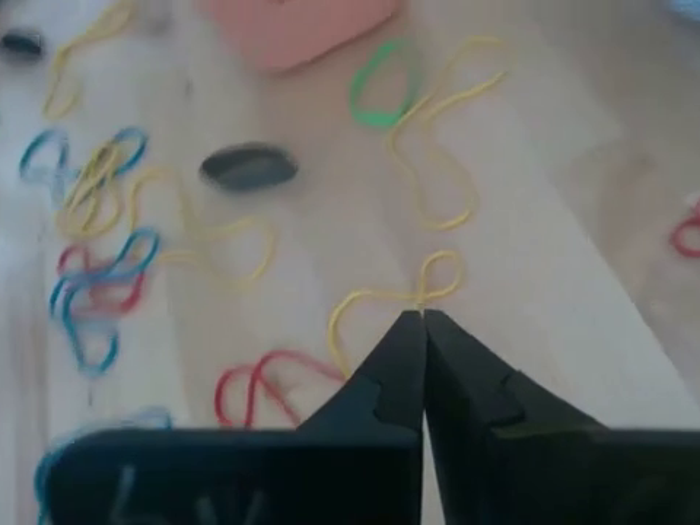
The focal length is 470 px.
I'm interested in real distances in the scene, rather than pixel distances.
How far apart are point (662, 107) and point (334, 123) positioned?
0.191m

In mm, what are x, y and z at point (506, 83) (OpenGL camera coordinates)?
(95, 108, -281)

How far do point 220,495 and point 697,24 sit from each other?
336 mm

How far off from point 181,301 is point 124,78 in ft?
0.736

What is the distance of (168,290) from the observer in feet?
0.998

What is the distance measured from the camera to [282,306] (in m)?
0.274

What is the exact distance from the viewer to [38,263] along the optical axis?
352 mm

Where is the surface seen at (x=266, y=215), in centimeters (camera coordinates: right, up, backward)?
(-5.2, 3.0, -30.2)

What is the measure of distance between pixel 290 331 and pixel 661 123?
22.9 centimetres

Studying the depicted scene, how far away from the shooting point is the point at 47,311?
0.331 meters

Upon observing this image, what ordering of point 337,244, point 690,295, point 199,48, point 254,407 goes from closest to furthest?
point 690,295
point 254,407
point 337,244
point 199,48

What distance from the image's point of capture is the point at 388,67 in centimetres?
31.5

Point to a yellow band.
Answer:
(400, 298)

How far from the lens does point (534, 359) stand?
21.9 centimetres

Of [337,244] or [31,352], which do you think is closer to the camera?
[337,244]

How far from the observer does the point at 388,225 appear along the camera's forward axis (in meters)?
0.271

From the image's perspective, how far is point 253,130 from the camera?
13.14 inches
